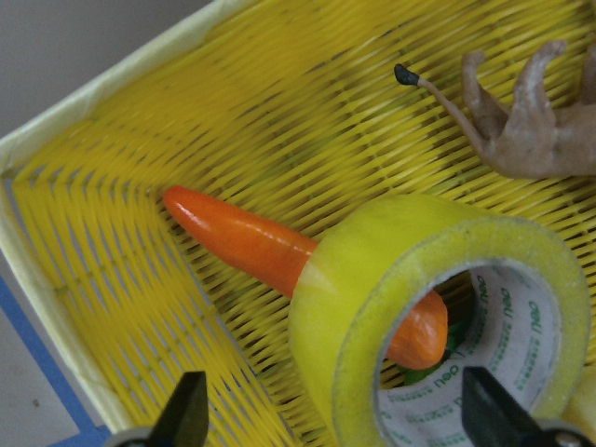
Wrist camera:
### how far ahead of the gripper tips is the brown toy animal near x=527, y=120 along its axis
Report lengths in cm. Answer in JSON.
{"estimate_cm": 2.2}

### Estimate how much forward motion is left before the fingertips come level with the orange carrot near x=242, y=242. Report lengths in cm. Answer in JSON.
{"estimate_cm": 3.3}

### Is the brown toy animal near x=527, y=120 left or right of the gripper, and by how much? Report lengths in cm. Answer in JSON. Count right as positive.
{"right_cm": 7.8}

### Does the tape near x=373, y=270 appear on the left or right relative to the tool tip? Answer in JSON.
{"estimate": "right"}

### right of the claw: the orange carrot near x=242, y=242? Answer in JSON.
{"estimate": false}

